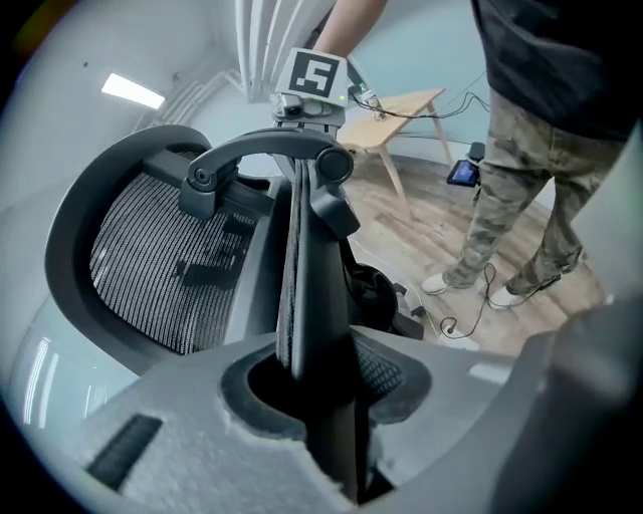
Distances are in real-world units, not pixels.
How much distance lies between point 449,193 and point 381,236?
74.0 cm

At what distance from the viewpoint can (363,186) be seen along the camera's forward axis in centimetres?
179.4

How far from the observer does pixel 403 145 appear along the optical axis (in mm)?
1539

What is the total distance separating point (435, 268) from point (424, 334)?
449 millimetres

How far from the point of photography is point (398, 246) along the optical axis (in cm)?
115.9

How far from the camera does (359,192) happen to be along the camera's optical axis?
5.854 ft

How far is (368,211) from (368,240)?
0.375 m

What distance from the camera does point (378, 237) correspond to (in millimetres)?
1322

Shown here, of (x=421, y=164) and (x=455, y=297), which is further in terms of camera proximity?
(x=421, y=164)

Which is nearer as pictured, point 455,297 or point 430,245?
point 455,297

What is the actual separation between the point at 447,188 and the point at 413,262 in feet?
2.613

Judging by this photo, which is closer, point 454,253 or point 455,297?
point 455,297

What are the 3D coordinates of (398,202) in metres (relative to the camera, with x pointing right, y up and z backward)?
(0.742, 0.518, -1.350)

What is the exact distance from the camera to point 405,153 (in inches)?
61.21

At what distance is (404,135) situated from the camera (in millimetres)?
1498

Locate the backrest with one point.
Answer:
(166,256)

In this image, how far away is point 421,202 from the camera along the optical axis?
1.188 meters

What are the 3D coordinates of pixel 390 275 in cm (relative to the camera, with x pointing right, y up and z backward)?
(51.7, -15.8, -109.5)
